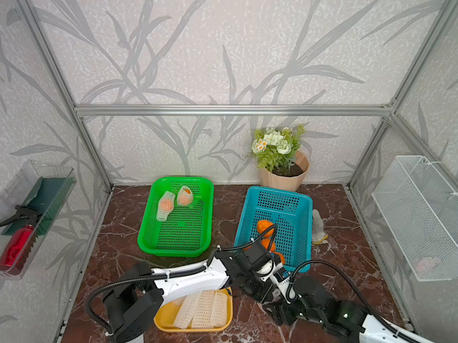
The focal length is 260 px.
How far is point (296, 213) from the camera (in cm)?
108.9
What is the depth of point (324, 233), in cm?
104.0
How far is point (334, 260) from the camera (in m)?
0.980
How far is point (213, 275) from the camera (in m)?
0.559
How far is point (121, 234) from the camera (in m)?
1.053
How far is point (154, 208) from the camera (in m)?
1.061
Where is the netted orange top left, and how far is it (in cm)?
(166, 202), 106.9 cm
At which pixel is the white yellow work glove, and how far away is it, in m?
(320, 235), 1.040 m
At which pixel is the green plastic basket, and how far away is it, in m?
(188, 230), 1.054 m
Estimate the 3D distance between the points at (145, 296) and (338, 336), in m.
0.444
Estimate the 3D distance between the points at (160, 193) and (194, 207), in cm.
15.8
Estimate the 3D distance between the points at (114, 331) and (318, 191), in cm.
103.8
